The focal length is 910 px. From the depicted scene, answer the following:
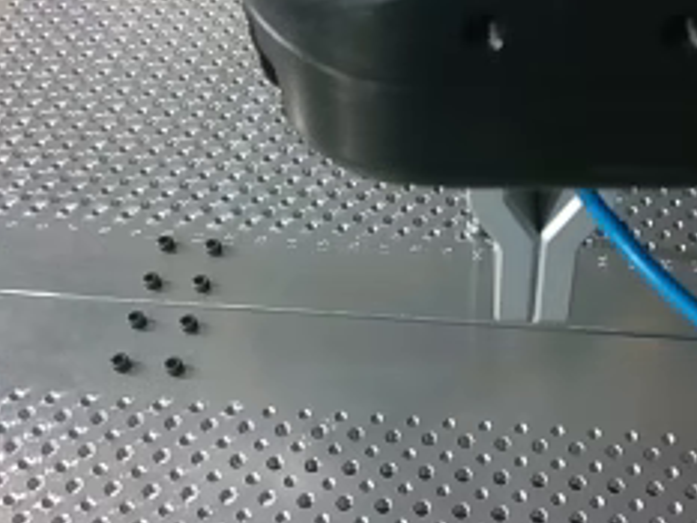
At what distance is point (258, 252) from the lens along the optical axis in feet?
1.927

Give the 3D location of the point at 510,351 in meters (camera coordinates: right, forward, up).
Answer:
(0.094, 0.523, -0.053)

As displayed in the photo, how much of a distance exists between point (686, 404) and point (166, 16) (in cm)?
51.0

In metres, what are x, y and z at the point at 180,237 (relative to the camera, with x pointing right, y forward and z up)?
(-0.106, 0.601, 0.015)

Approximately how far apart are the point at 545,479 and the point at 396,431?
8.5 centimetres

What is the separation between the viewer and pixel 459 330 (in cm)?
53.5

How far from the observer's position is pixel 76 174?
25.40 inches

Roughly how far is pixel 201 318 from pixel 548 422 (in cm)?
21.4

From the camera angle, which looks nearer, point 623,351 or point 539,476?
point 539,476

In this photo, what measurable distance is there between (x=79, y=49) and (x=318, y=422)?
1.282 feet

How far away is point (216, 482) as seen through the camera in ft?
1.597

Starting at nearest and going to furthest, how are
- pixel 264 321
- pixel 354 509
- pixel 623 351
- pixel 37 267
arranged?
pixel 354 509, pixel 623 351, pixel 264 321, pixel 37 267

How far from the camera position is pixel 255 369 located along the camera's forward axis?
20.87 inches

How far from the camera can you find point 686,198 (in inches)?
23.19

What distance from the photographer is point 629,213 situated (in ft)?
1.917

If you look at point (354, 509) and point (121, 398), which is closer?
point (354, 509)

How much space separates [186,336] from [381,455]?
0.141 m

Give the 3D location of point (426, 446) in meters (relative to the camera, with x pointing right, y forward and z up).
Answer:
(0.042, 0.488, -0.100)

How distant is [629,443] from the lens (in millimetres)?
478

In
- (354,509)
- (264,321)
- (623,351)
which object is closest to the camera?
(354,509)

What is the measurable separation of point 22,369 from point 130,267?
8.7 cm

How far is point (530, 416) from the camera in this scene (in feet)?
1.619
